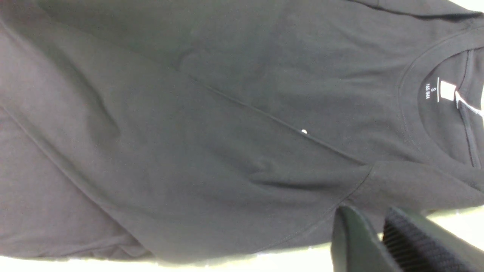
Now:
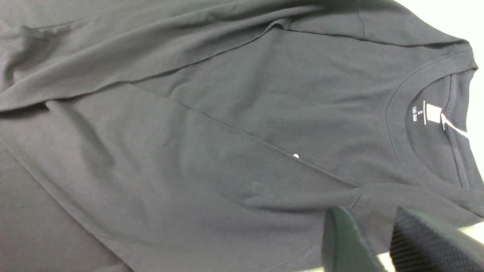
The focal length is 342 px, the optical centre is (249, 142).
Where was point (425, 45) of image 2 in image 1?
[443, 17]
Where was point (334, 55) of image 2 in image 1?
[347, 28]
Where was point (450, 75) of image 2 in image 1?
[467, 51]
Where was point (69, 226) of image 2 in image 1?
[74, 196]
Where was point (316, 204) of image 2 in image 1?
[323, 180]
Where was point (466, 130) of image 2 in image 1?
[480, 108]
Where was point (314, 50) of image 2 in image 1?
[326, 21]
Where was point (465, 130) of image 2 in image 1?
[479, 108]
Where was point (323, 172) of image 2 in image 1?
[332, 149]
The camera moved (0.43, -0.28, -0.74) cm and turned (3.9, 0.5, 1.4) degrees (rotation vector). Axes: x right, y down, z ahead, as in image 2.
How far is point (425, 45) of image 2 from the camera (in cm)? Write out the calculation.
Match in image 1: (443, 17)
Lens distortion: small
Without the rotation = (443, 17) rotated by (-3.9, -0.5, -1.4) degrees = (432, 39)
Shift in x = 432 - 425 = 7 px, too small to triangulate
Depth ≈ 43.0 cm
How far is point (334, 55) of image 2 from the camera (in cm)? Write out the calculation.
Match in image 1: (347, 28)
Lens distortion: small
Without the rotation = (347, 28) rotated by (-3.9, -0.5, -1.4) degrees = (339, 51)
Shift in x = 339 - 334 = 5 px, too small to triangulate
Depth ≈ 42.2 cm
